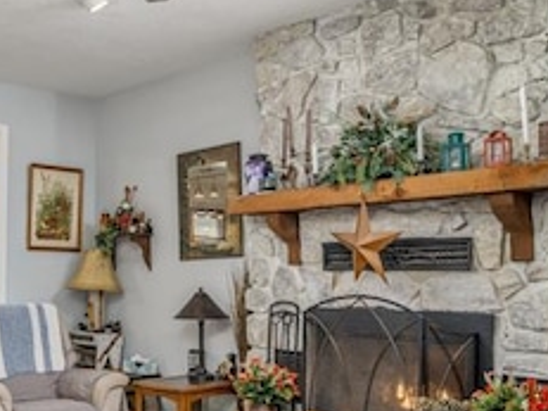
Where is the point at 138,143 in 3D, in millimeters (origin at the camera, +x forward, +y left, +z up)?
(5121, 996, 450)

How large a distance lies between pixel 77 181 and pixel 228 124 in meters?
1.35

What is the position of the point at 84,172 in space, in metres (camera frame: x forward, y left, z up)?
(5.27, 1.45, 0.26)

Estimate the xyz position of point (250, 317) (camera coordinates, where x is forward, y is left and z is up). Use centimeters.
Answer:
(419, 16, -65)

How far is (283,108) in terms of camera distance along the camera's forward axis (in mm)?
4152

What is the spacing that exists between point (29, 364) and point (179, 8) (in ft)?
7.40

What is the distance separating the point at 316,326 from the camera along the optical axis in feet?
12.8

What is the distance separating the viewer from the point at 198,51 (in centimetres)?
448

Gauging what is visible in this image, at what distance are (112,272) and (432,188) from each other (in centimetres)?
248

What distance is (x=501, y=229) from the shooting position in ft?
11.2

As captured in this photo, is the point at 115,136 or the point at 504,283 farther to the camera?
the point at 115,136

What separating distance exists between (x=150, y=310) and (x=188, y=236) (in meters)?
0.64

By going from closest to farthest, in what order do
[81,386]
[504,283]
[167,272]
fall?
1. [504,283]
2. [81,386]
3. [167,272]

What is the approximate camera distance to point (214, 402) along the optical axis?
14.7 feet

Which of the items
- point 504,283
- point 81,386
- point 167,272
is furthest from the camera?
point 167,272

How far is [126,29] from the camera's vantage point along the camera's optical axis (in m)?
3.95

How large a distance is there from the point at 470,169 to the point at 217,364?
2039mm

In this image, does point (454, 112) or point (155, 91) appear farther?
point (155, 91)

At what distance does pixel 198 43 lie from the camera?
4342 mm

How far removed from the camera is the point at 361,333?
3767 mm

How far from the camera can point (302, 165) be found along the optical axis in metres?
4.04

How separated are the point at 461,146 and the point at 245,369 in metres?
1.50

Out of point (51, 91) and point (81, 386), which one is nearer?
point (81, 386)
